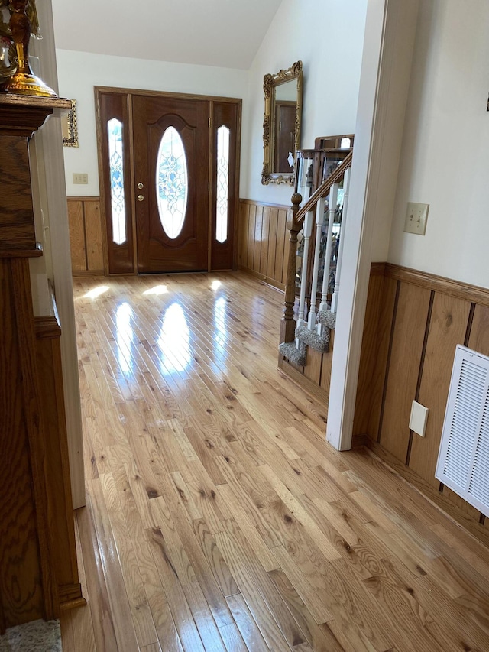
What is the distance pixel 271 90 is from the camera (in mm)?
5047

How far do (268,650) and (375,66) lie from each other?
6.71 feet

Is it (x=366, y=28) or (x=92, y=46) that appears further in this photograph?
(x=92, y=46)

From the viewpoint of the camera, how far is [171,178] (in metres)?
5.66

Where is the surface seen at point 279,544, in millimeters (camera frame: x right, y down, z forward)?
(125, 784, 1770)

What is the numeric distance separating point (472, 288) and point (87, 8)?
15.0ft

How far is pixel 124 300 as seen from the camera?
4.81m

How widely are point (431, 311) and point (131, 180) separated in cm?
436

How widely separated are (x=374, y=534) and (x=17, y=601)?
1.21 meters

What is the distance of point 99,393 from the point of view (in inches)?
113

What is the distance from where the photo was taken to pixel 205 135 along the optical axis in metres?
5.66

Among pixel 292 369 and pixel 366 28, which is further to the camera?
pixel 292 369

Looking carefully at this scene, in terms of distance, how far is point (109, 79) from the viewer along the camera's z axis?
5168 mm

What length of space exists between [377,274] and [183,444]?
121 centimetres

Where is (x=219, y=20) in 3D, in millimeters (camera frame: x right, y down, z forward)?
(-248, -3053, 4930)

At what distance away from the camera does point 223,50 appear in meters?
5.31

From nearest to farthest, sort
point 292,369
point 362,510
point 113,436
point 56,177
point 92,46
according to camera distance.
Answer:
1. point 56,177
2. point 362,510
3. point 113,436
4. point 292,369
5. point 92,46

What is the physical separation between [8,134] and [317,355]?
2.12 m

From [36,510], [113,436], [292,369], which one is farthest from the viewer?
[292,369]

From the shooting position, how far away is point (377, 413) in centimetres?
232

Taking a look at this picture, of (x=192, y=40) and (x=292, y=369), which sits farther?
(x=192, y=40)

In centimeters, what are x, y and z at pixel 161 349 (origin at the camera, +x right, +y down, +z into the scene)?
(-60, 17, 357)

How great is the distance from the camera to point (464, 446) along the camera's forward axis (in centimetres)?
179
